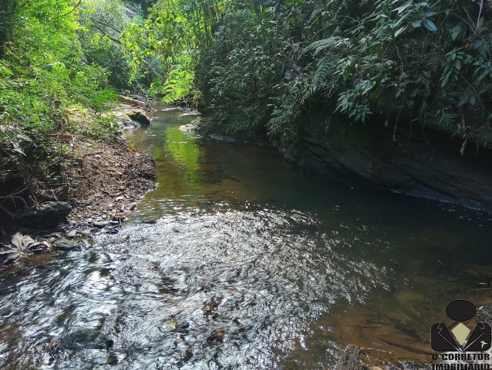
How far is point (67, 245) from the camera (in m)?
4.223
